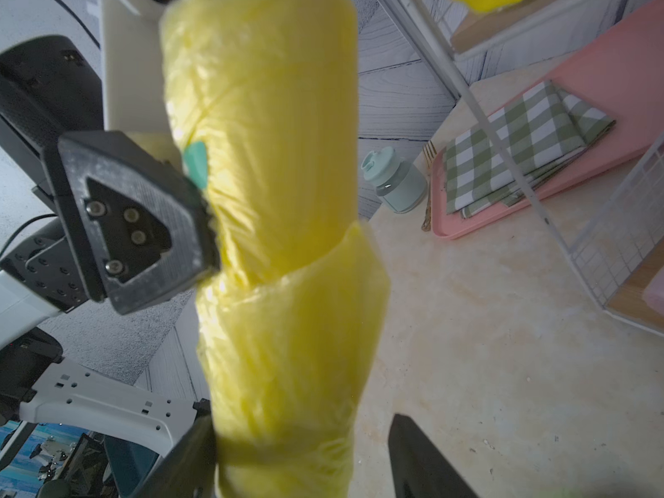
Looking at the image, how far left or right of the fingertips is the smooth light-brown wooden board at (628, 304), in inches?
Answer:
Just about 9.6 inches to the right.
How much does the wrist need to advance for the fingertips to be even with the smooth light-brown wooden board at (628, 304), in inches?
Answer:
Roughly 4.6 inches.
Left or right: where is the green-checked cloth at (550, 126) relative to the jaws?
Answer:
Right, that's it.
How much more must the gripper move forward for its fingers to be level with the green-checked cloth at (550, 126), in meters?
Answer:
0.312 meters in the pointing direction.
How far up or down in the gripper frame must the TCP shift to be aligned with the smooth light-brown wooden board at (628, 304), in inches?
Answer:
The gripper should go 1.3 inches down.
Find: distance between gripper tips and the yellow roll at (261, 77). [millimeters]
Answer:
Around 93 millimeters to the yellow roll at (261, 77).
